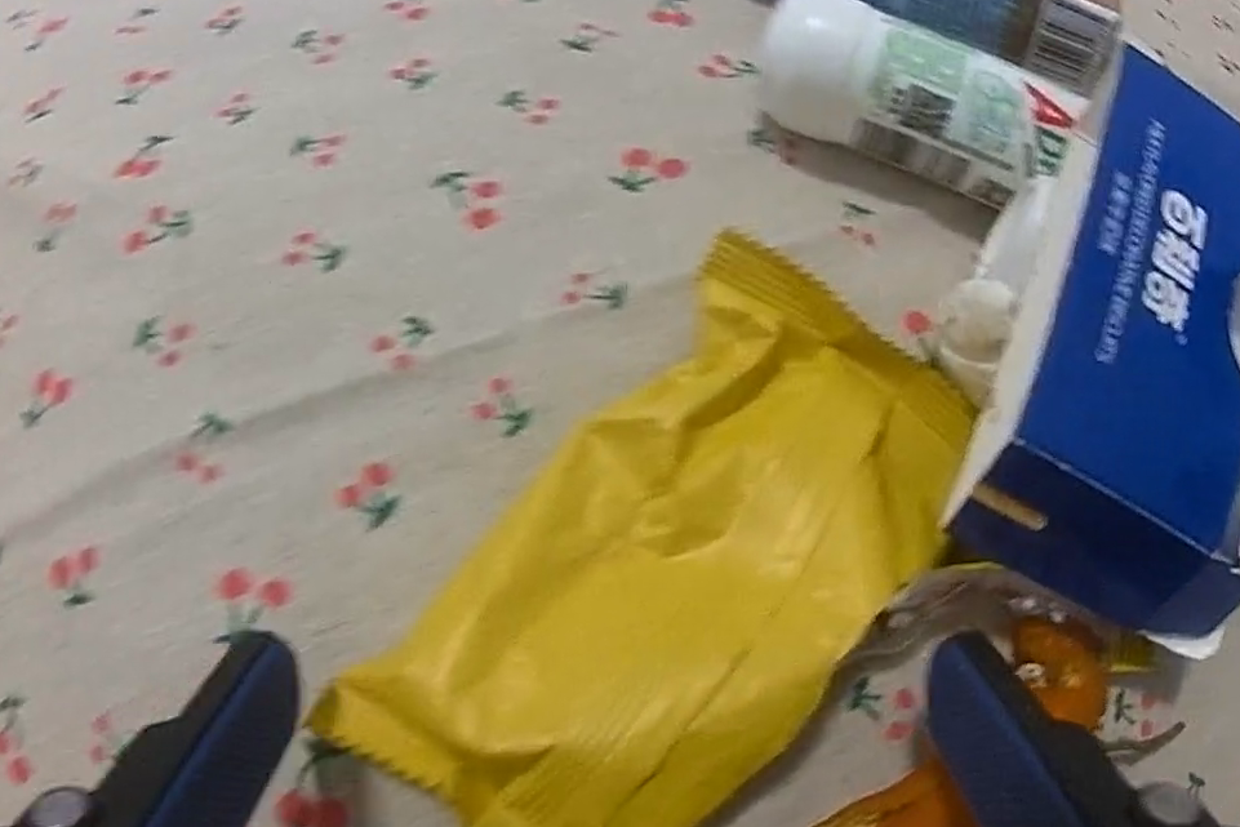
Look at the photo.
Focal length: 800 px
(1) Would panning the wrist camera slightly left bring the cherry-print cloth near 337,156 nearer the image centre?
Solution: yes
(2) If tape were laid horizontally from the left edge of the picture, which would it reach using less tape, the white bottle near 911,97 or the yellow wrapper?
Solution: the yellow wrapper
(3) In a mirror-image copy of the picture, is the yellow wrapper farther right than the white bottle near 911,97?
Solution: yes
(4) Which side of the image centre is crowded by the cherry-print cloth near 337,156, left or right?
Solution: left
